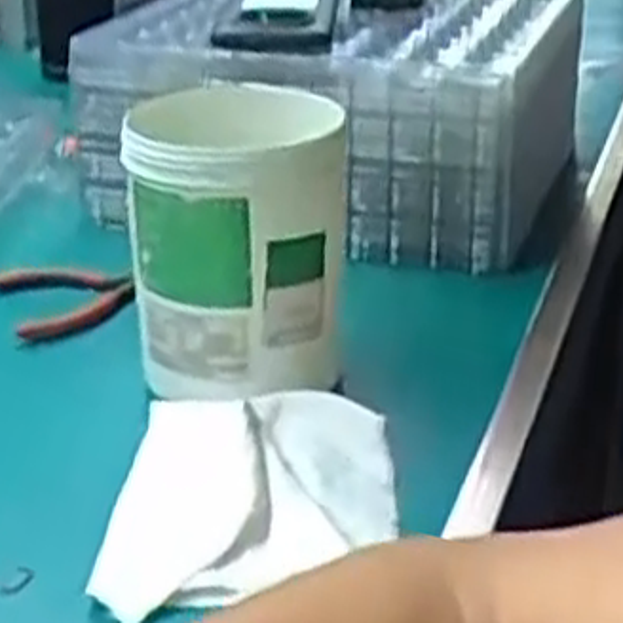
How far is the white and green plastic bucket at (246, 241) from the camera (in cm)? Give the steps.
Edges: (232, 83), (232, 399)
True size: about 15.8 cm
Size in the image = 399 - 83 = 316 px
Focal length: about 1320 px
Depth = focal length * true size / size in the image = 1320 * 15.8 / 316 = 66.0 cm
